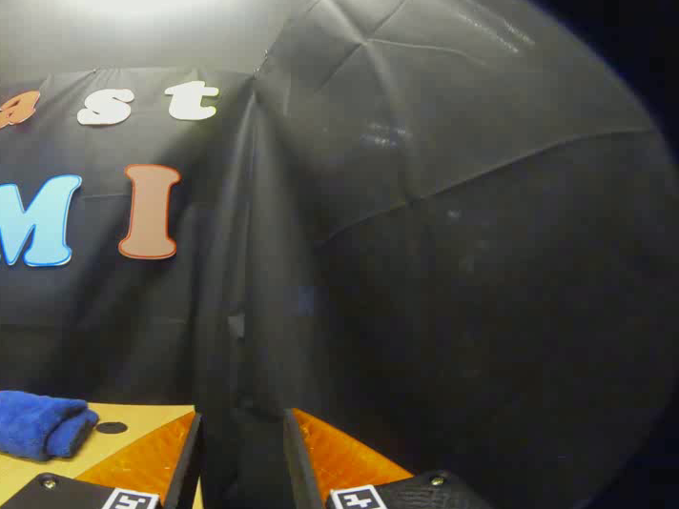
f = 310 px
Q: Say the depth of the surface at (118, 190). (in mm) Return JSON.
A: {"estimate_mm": 518}
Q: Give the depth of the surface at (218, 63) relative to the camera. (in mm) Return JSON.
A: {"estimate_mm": 601}
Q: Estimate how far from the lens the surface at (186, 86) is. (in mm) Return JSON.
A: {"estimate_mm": 599}
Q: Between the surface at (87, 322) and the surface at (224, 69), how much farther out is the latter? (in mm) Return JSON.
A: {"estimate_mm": 163}
